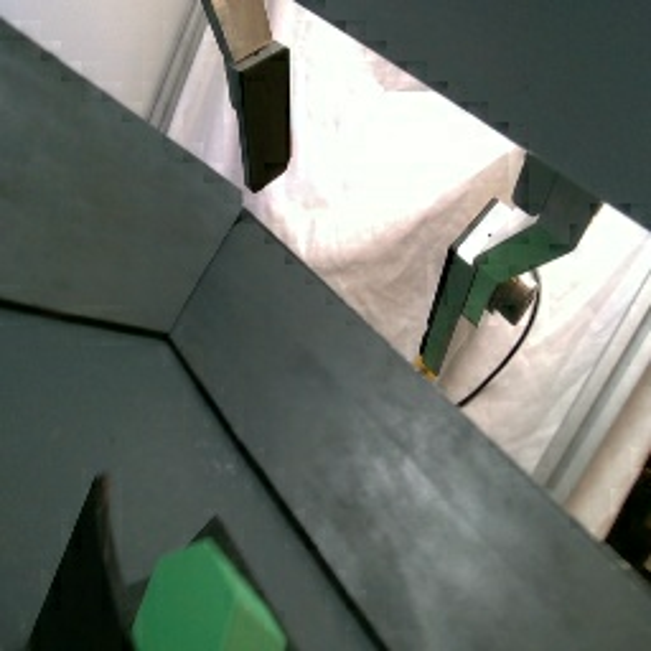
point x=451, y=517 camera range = 15.1 inches
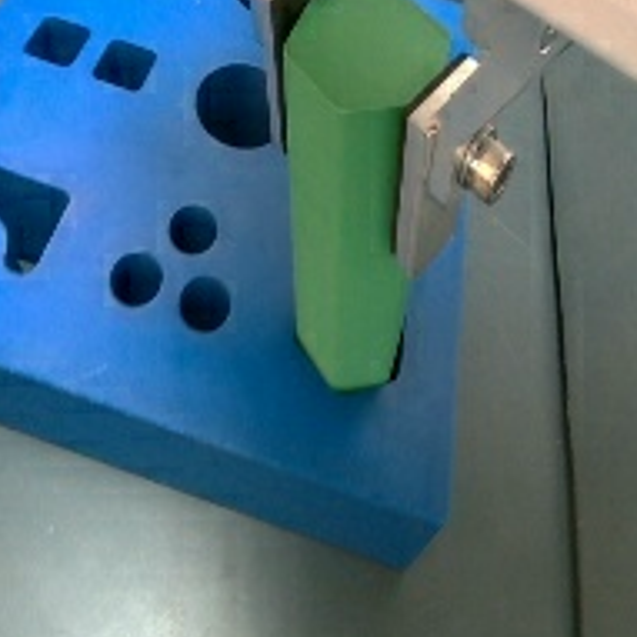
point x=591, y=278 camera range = 10.4 inches
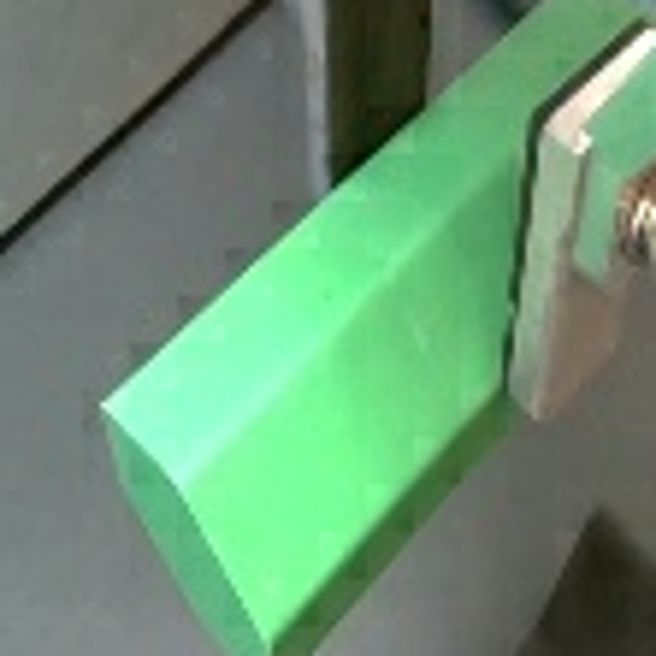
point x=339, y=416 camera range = 5.4 inches
